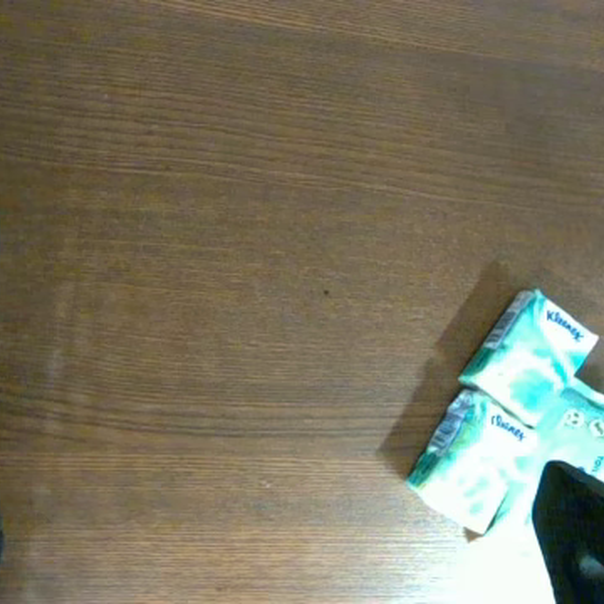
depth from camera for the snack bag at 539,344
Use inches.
I'd estimate 14 inches.

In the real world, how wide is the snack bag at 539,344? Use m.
Probably around 0.06 metres.

